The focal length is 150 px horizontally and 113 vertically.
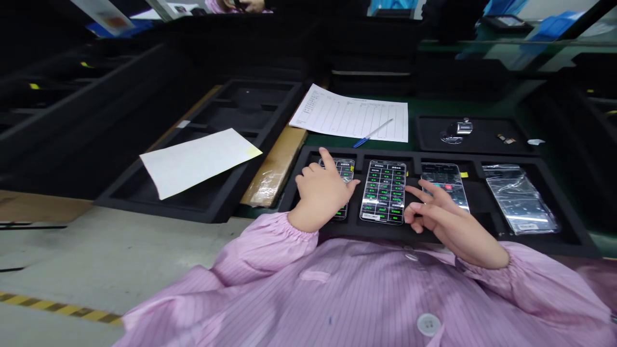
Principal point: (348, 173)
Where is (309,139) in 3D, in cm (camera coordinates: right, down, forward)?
(-9.6, -11.1, 38.0)

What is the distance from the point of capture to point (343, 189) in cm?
24.3

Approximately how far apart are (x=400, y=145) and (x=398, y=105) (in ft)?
0.65

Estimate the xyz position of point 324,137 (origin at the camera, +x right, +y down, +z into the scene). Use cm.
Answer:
(-6.2, -12.0, 38.5)

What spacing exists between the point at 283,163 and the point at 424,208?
0.938 ft

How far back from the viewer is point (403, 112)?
1.430 feet

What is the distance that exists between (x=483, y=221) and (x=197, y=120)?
66.4 centimetres

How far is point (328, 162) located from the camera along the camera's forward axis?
26.1cm

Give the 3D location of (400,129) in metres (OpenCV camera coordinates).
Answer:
(0.135, -0.149, 0.397)

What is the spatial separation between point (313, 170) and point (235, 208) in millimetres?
177

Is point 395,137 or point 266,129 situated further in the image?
point 395,137

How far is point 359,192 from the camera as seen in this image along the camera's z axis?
29.1 centimetres

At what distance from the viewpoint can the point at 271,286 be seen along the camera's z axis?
161mm

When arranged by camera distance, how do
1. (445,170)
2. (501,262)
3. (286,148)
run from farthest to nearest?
1. (286,148)
2. (445,170)
3. (501,262)

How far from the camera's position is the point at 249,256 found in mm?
166

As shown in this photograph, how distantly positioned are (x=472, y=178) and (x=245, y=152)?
0.45 metres

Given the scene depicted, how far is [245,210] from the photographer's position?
296mm

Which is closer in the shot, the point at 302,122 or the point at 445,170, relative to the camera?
the point at 445,170

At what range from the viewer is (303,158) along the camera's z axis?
1.059 ft

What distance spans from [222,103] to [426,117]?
530 mm

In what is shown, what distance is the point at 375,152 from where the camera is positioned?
33.0cm

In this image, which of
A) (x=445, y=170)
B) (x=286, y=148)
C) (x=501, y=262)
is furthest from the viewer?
(x=286, y=148)
